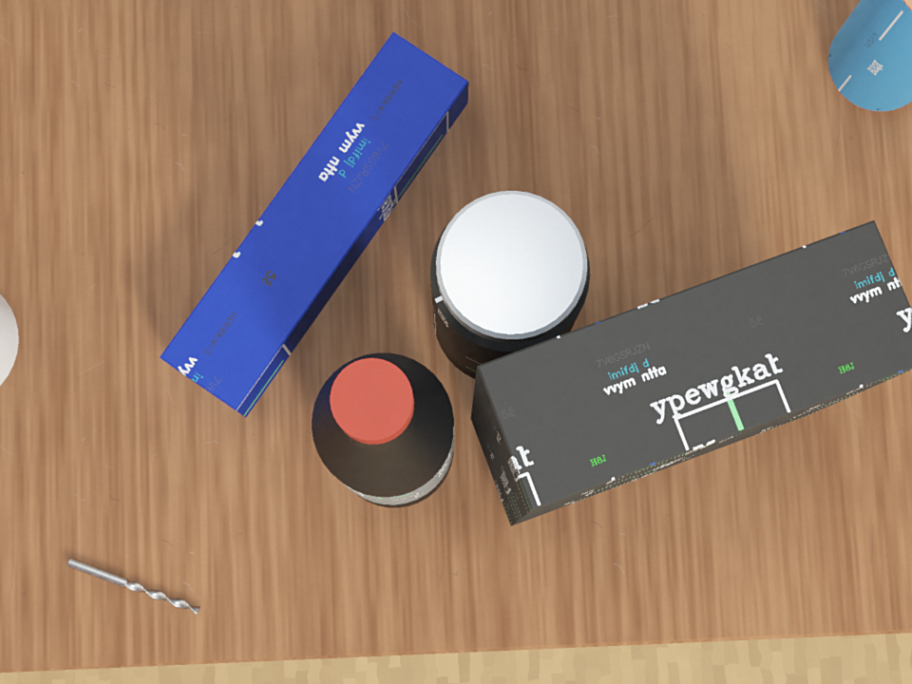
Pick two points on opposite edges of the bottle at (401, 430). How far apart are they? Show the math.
Real size ≈ 5.9 cm
Edge pixels: (312, 430), (453, 430)
Apparent size = 453 - 312 = 141 px
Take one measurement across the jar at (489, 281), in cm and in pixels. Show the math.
Real size ≈ 7.1 cm
Edge pixels: (433, 309), (580, 237)
Apparent size = √((580 - 433)² + (309 - 237)²) = 164 px
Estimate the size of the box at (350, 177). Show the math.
Real size ≈ 20.0 cm
Edge pixels: (202, 388), (434, 59)
Apparent size = √((434 - 202)² + (388 - 59)²) = 403 px
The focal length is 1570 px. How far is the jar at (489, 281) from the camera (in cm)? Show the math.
Distance from the camera = focal length · real size / apparent size = 1570 · 7.1 / 164 = 68.0 cm
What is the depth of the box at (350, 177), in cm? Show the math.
Distance from the camera = focal length · real size / apparent size = 1570 · 20.0 / 403 = 77.9 cm
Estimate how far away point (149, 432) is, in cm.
79.9
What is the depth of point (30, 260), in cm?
81.2
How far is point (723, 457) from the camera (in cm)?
79.8
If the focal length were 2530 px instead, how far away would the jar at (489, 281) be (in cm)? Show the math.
Distance from the camera = focal length · real size / apparent size = 2530 · 7.1 / 164 = 109.5 cm
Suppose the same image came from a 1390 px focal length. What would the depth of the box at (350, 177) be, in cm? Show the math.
Distance from the camera = focal length · real size / apparent size = 1390 · 20.0 / 403 = 69.0 cm
